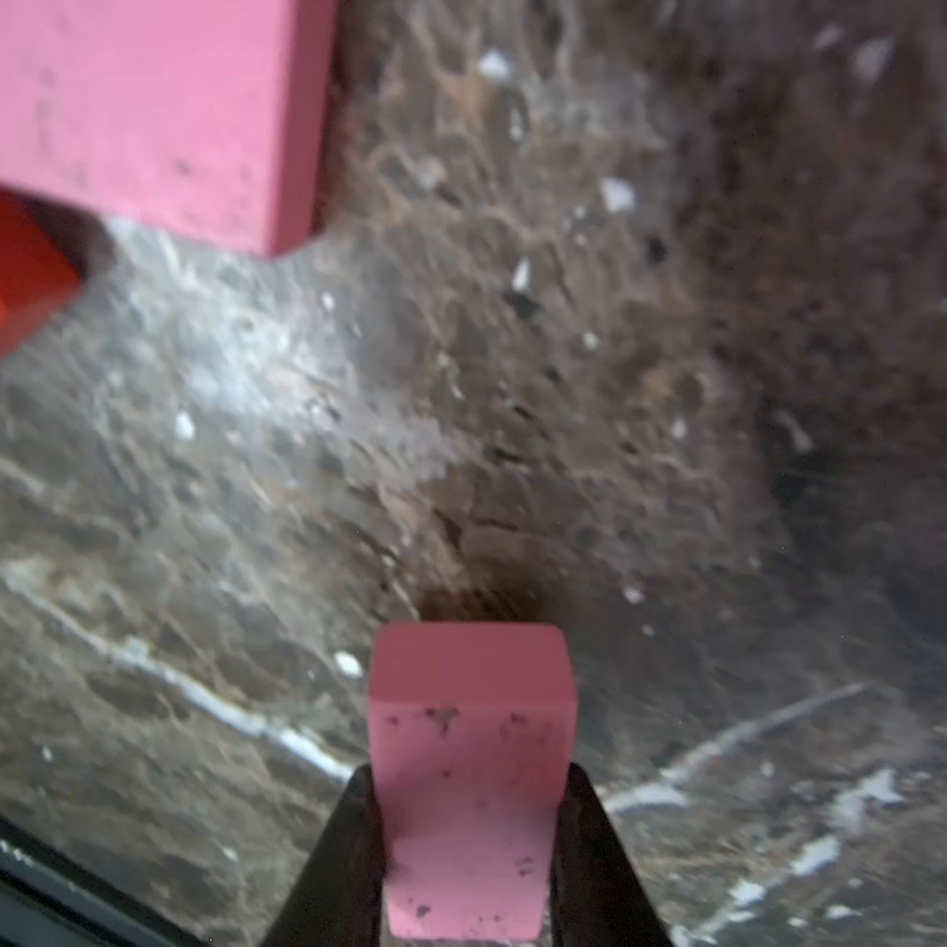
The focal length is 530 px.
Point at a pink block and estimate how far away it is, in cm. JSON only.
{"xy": [469, 695], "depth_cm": 7.3}
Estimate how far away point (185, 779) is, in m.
0.12
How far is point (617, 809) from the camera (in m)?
0.12
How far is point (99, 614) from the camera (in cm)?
9.5
